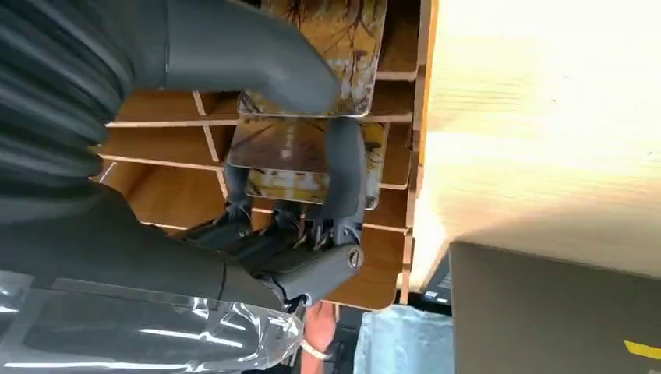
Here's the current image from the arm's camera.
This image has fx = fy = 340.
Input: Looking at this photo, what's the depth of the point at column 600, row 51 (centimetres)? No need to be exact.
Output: about 18 centimeters
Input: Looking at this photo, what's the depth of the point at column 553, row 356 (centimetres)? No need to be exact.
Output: about 28 centimeters
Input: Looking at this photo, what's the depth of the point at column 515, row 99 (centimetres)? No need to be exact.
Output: about 21 centimeters
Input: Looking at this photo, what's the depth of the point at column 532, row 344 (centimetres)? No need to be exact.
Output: about 29 centimeters
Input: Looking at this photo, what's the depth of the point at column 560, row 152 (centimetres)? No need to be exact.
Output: about 24 centimeters
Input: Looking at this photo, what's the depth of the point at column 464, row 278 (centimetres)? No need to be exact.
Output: about 35 centimeters
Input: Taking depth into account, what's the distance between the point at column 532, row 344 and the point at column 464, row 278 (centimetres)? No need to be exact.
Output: about 8 centimeters
